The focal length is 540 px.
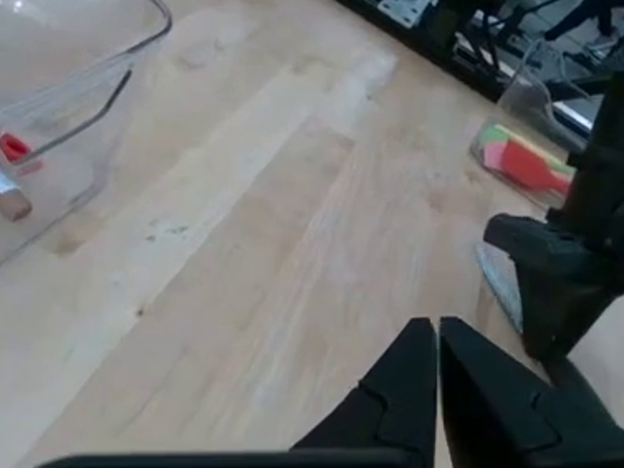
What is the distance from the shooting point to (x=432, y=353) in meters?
0.085

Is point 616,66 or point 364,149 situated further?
point 364,149

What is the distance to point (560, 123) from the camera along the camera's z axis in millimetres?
664

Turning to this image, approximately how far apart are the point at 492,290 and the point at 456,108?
285 millimetres

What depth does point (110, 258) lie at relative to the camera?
293 mm

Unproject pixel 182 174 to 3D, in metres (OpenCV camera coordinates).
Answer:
(-0.081, -0.038, 0.358)

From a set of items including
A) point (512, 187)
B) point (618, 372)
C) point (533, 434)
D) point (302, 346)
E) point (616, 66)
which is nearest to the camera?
point (533, 434)

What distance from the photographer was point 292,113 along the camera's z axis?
18.12 inches

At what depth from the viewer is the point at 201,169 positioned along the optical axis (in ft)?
1.204

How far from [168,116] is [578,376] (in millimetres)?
351

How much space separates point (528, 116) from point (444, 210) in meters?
0.278

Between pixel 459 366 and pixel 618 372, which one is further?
pixel 618 372

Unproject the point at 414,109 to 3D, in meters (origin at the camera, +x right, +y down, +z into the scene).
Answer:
(0.110, -0.133, 0.565)

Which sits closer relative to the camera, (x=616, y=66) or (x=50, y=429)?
(x=50, y=429)

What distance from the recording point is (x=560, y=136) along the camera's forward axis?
2.148 feet

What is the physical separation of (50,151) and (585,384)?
1.269 feet

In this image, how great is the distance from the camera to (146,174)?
1.132 feet

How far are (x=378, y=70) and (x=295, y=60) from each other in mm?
114

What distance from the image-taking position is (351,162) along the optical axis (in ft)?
1.473

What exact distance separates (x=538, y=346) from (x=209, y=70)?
337mm

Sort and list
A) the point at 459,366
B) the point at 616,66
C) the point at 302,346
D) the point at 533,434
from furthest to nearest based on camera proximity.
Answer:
the point at 616,66 → the point at 302,346 → the point at 459,366 → the point at 533,434

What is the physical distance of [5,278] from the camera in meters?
0.264

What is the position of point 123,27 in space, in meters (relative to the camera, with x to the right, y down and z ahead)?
(-0.146, -0.162, 0.442)
